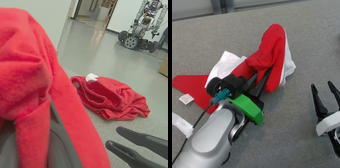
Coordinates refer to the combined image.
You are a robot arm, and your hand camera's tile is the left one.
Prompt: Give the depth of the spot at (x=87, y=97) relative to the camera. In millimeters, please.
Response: It's roughly 388 mm from the lens.

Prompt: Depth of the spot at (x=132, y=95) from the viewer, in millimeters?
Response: 450 mm or so.

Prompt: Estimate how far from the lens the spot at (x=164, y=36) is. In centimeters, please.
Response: 388.5 cm, roughly.

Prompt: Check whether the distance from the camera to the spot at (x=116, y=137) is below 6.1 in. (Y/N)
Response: N

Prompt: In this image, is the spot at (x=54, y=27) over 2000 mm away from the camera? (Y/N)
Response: N

